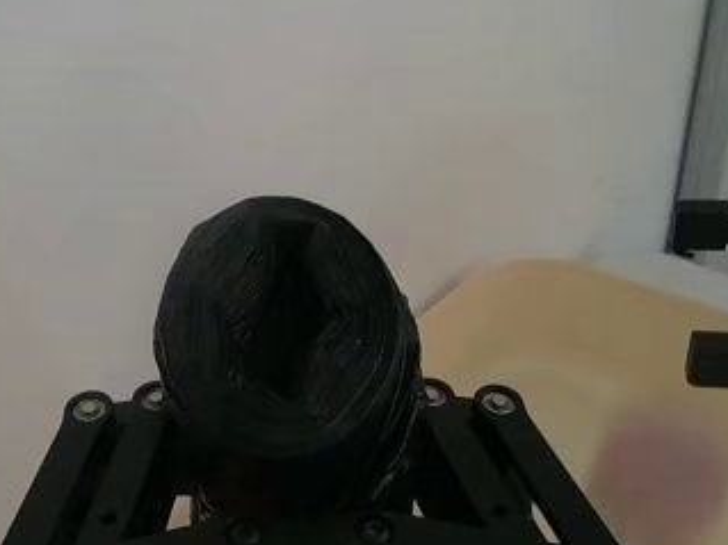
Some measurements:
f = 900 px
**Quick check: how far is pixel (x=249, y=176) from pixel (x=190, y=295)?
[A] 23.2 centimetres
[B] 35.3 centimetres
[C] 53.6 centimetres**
A

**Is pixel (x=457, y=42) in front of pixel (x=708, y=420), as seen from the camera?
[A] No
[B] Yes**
B

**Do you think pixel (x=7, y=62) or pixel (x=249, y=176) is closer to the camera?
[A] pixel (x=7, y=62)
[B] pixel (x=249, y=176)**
A

